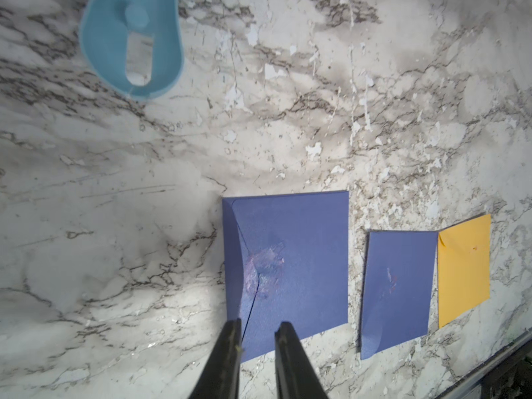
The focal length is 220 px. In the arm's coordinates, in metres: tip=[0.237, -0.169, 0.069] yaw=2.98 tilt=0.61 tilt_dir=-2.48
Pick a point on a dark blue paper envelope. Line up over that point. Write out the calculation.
Dark blue paper envelope: pixel (292, 261)
Spot straight below the gripper: (217, 281)
Offset right in the picture ≈ 0.058 m
Offset up in the picture ≈ 0.005 m
Picture right, in the arm's axes = (cos(yaw), sin(yaw)) = (cos(2.98), sin(2.98)) = (-0.987, 0.161)
Picture up, in the arm's axes = (-sin(yaw), cos(yaw)) = (-0.161, -0.987)
Move = offset right * picture right + offset up * picture up = 0.058 * (-0.987, 0.161) + 0.005 * (-0.161, -0.987) = (-0.058, 0.004) m
New position = tip + move = (0.237, -0.169) + (-0.058, 0.004) = (0.179, -0.165) m
Distance to move = sqrt((-0.058)^2 + 0.004^2) = 0.058 m
Lined up already (within 0.02 m)? 0.058 >= 0.02, so no
